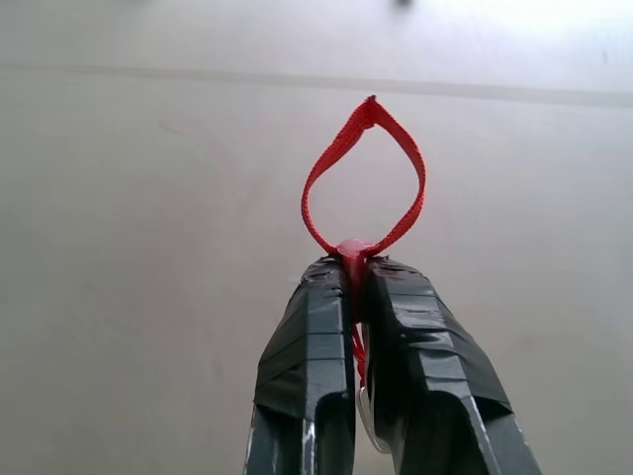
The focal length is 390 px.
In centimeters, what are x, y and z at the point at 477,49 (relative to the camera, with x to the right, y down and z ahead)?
(11.3, -12.7, 26.2)

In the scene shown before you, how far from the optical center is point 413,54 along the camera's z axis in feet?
0.848

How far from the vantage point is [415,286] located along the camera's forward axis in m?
0.075

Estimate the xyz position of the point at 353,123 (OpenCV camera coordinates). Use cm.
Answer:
(1.0, -2.6, 9.1)

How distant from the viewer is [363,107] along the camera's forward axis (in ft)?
0.284

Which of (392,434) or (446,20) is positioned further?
(446,20)

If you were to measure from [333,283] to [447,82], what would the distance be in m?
0.210

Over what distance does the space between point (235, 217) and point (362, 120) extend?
0.331 feet

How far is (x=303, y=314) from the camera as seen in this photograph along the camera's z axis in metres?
0.068

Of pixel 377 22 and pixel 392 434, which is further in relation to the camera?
pixel 377 22

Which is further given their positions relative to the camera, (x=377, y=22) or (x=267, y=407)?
(x=377, y=22)

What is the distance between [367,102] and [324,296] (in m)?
0.045

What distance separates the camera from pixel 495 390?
6.0 cm

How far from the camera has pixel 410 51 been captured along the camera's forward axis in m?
0.261

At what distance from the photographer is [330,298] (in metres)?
0.072

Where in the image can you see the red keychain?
[364,177]

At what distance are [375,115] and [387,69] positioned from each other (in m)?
0.186

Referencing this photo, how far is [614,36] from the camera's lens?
10.63 inches
